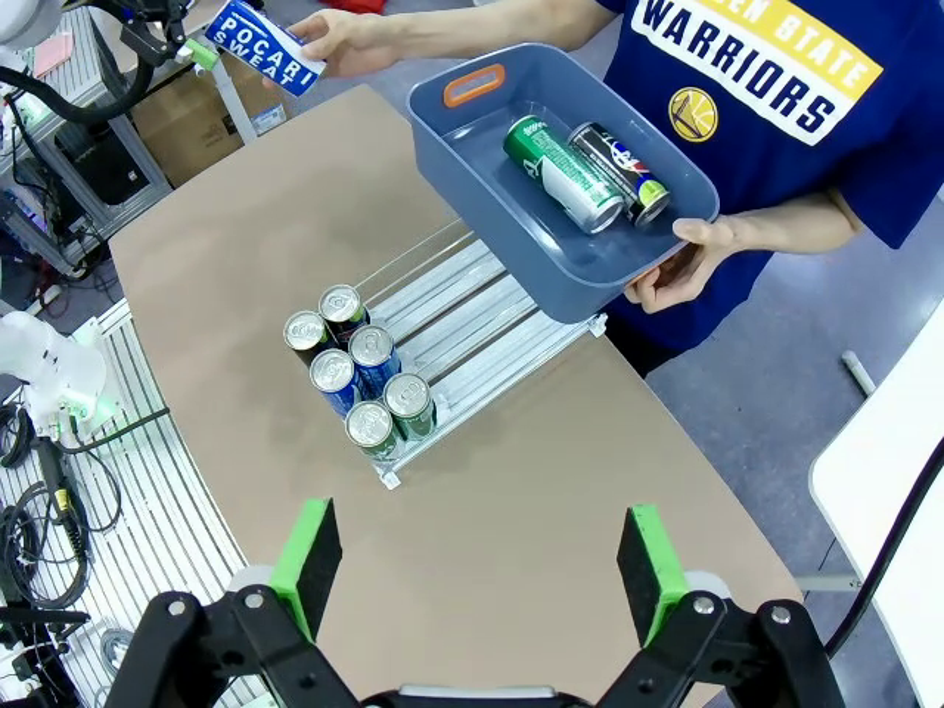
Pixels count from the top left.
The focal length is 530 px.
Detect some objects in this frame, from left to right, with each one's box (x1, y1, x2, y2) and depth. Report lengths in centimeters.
1. white table: [0, 299, 267, 708], 77.5 cm
2. white table: [0, 7, 171, 274], 123.3 cm
3. cardboard box: [131, 55, 289, 187], 167.4 cm
4. blue soda can: [205, 0, 326, 96], 41.3 cm
5. blue soda can: [310, 350, 364, 417], 58.7 cm
6. green soda can: [345, 401, 400, 462], 56.6 cm
7. blue soda can: [348, 324, 401, 398], 59.7 cm
8. green soda can: [384, 373, 437, 440], 57.8 cm
9. green soda can: [503, 115, 624, 235], 46.9 cm
10. white table: [810, 304, 944, 708], 67.7 cm

